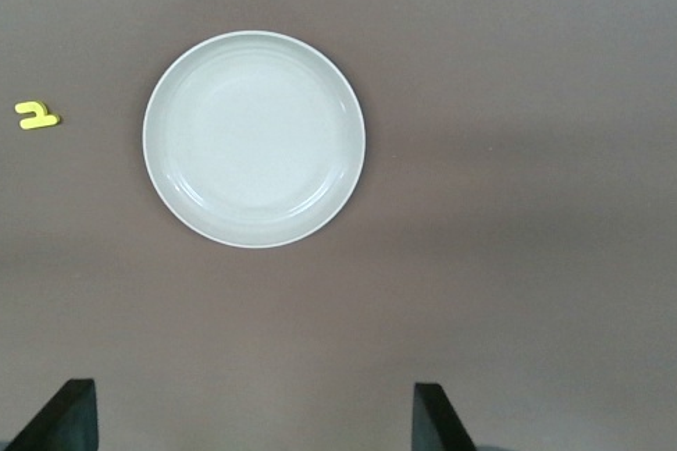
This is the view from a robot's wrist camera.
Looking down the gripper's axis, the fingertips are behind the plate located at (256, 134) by 0.346 meters.
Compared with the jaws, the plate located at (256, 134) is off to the left.
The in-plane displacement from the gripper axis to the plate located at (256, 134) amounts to 0.022 meters left and 0.079 meters up.
